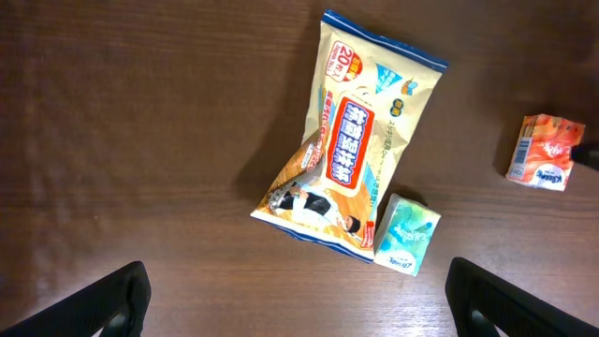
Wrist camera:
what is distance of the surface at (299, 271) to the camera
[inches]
13.5 inches

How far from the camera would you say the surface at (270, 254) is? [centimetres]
33.9 centimetres

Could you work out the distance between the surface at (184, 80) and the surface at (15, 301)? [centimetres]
29.7 centimetres

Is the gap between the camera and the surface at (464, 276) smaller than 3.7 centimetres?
no

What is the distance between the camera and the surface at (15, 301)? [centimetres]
32.1 centimetres

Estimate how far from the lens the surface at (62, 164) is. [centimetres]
31.2 centimetres

